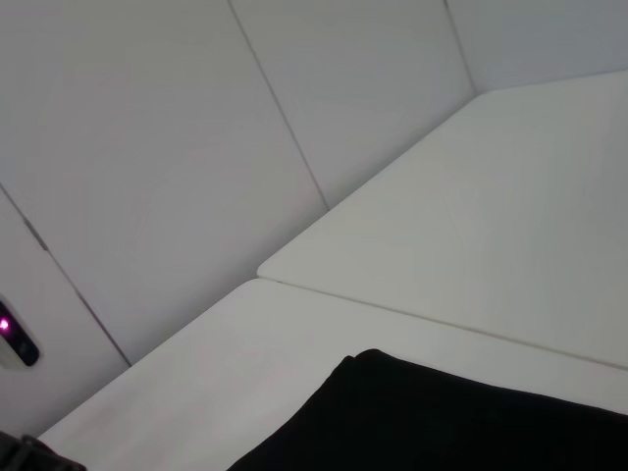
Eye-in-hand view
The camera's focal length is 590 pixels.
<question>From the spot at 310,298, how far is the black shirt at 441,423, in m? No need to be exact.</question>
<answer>approx. 0.29 meters</answer>
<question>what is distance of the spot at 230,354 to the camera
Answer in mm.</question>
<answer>approx. 685 millimeters</answer>
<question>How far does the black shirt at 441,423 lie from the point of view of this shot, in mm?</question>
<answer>approx. 448 millimeters</answer>
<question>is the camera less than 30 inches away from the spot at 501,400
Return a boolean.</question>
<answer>true</answer>
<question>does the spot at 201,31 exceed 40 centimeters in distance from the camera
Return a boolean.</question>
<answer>true</answer>
